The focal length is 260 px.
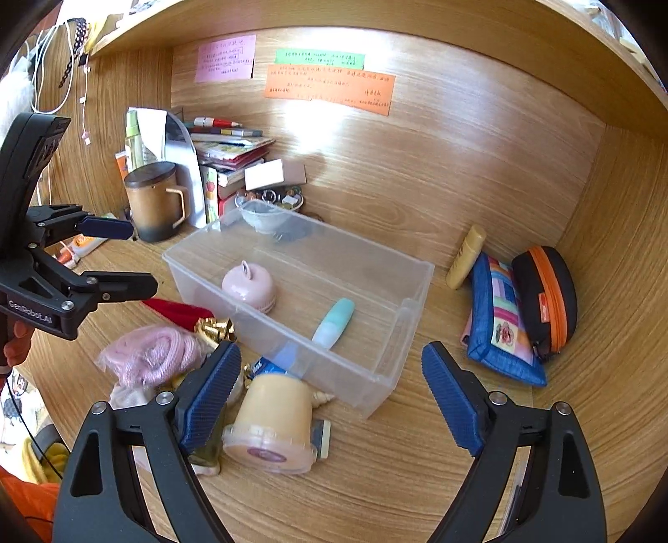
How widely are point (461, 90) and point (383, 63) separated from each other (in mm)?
111

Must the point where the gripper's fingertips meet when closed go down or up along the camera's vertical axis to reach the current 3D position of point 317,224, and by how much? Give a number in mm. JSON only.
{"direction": "up", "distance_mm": 102}

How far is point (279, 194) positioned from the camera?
382mm

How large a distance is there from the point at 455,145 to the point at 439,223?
12.7cm

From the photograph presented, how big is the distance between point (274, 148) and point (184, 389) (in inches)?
16.64

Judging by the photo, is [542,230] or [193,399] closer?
[193,399]

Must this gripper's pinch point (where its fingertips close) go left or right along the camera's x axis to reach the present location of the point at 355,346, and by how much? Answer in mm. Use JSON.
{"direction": "right", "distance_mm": 27}

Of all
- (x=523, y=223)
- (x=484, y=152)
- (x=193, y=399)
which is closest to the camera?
(x=193, y=399)

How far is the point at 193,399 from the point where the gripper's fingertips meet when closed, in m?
0.08

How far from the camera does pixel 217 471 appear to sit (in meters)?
0.15

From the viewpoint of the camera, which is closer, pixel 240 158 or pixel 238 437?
pixel 238 437

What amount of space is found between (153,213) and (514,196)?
54.1cm

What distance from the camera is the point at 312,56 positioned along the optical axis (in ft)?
0.91

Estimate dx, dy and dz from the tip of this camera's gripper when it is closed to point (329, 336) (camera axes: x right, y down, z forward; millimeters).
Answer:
(-1, 24, 133)

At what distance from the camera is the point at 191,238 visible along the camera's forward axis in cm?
26.4

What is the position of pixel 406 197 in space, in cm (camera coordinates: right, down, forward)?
(11.8, -12.1, 36.9)

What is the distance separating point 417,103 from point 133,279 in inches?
14.61

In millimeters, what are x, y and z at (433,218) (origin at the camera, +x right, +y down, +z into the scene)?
(160, -91, 369)

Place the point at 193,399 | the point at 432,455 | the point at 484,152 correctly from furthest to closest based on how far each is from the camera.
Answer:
the point at 484,152 > the point at 432,455 > the point at 193,399

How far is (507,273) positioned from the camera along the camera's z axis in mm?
307

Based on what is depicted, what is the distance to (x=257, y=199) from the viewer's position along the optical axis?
1.120 feet

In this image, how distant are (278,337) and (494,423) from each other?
16.8 centimetres

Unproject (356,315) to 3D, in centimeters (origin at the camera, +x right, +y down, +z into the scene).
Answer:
(3.3, 4.7, 30.9)

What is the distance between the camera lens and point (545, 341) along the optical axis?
0.672ft

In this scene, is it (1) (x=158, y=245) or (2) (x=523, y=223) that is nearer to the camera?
(2) (x=523, y=223)

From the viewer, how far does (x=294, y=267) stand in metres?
0.36

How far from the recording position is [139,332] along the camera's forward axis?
186 mm
